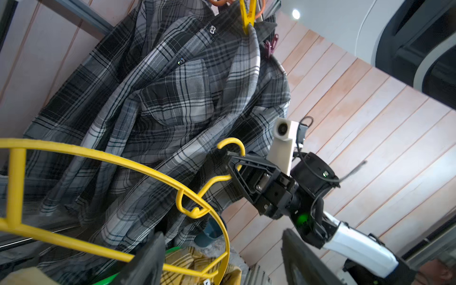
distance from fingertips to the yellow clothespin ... 30 centimeters
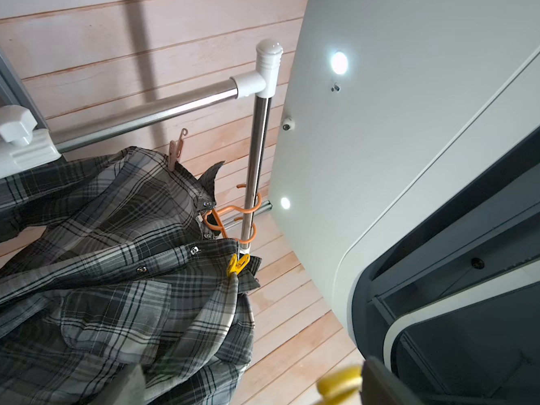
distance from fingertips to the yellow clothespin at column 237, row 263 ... 32 centimeters
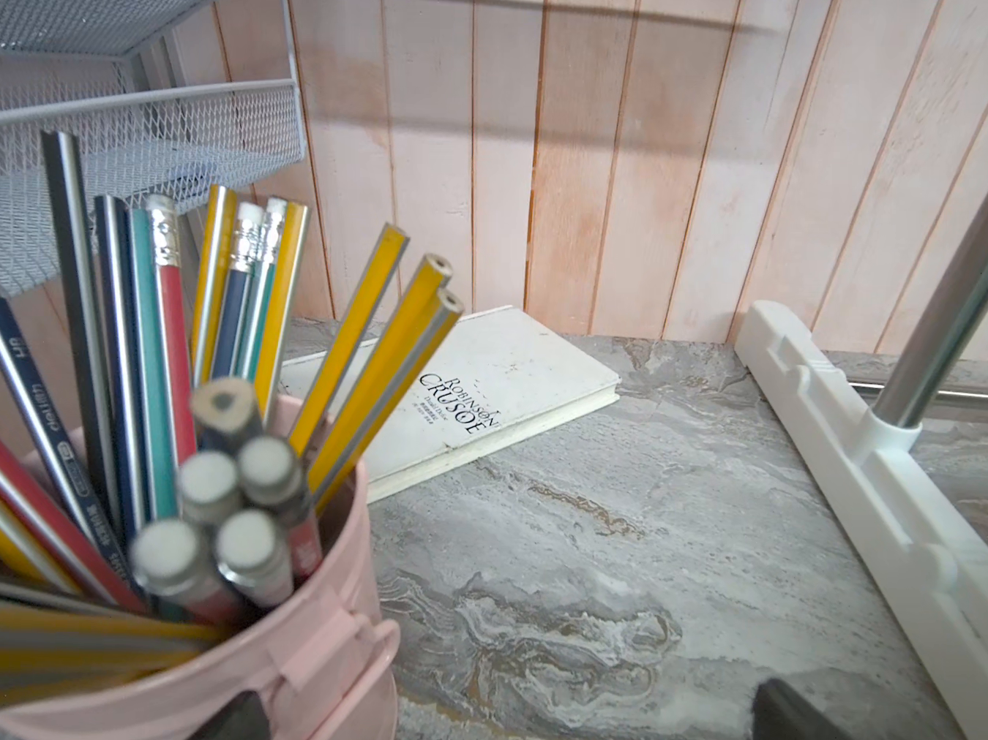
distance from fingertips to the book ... 27 centimeters
